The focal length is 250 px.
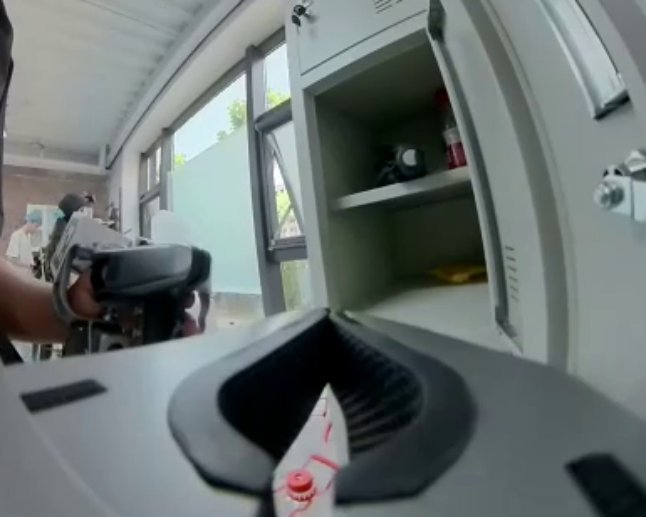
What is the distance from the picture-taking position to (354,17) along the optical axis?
1.007 ft

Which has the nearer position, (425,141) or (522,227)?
(522,227)

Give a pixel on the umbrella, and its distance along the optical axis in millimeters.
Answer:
[401, 161], 329 millimeters

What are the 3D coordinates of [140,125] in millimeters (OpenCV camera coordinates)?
(-2196, -1418, 2357)

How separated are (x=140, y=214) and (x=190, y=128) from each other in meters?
1.64

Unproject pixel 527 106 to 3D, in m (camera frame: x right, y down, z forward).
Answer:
(0.146, -0.099, 0.124)

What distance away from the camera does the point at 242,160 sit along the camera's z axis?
1.69 metres

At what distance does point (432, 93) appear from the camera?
455mm

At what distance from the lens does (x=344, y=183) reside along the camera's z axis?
1.560 ft

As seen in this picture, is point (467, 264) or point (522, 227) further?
point (467, 264)

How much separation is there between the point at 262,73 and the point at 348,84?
1.65 metres

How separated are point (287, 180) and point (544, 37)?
1.55 meters

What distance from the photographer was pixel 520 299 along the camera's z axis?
22.3cm

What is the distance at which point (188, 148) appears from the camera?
7.271ft

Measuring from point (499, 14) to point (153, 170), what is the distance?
3.64m

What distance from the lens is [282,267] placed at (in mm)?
1664

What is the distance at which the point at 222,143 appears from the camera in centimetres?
182.4

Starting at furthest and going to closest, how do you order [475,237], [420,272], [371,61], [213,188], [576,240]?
1. [213,188]
2. [420,272]
3. [475,237]
4. [371,61]
5. [576,240]
